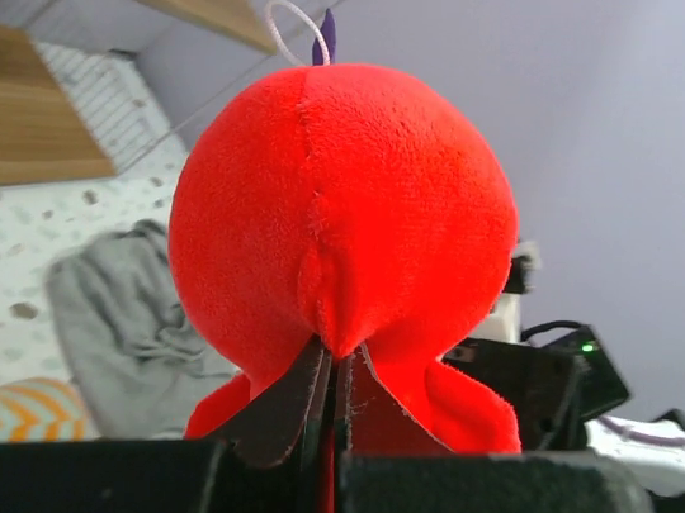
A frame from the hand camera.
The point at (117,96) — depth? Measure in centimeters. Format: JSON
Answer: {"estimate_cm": 70.4}
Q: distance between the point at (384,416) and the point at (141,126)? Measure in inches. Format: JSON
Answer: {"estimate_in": 28.7}
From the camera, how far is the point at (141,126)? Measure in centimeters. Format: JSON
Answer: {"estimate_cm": 71.7}
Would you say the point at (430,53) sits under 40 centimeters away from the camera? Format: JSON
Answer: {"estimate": false}
